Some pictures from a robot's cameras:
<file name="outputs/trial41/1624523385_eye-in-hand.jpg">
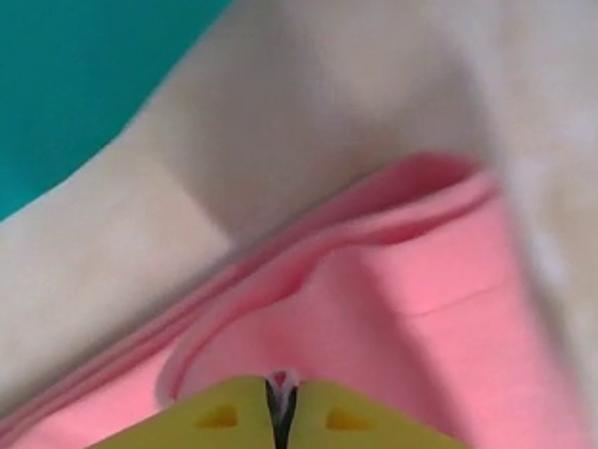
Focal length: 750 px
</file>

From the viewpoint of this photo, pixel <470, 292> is seventeen centimetres away.
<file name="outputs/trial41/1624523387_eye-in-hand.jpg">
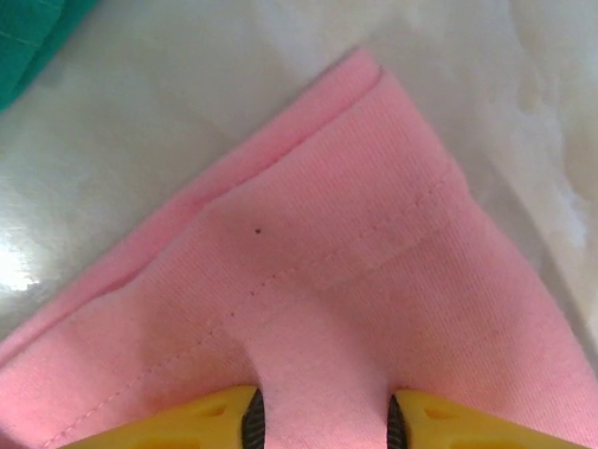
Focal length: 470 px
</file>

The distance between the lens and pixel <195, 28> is eight centimetres.
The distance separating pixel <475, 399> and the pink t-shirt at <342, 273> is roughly four centimetres.
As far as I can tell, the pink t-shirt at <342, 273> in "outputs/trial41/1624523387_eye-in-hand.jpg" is nine centimetres from the camera.
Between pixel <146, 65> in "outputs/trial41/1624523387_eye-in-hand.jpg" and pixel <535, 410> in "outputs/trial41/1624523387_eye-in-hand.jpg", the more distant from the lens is pixel <535, 410> in "outputs/trial41/1624523387_eye-in-hand.jpg".
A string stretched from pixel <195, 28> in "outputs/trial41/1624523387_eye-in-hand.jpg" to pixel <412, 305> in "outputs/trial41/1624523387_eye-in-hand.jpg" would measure seven centimetres.
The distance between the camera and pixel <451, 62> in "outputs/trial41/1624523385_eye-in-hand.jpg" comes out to sixteen centimetres.
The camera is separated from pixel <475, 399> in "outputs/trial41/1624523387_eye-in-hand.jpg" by ten centimetres.
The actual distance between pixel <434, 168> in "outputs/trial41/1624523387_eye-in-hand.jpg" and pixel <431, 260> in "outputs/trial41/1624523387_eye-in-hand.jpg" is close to two centimetres.
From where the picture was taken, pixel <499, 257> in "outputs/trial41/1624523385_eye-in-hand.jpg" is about seventeen centimetres away.
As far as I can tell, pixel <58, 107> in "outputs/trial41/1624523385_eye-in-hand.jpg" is ten centimetres from the camera.
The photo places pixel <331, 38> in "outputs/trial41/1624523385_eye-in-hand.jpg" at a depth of fifteen centimetres.
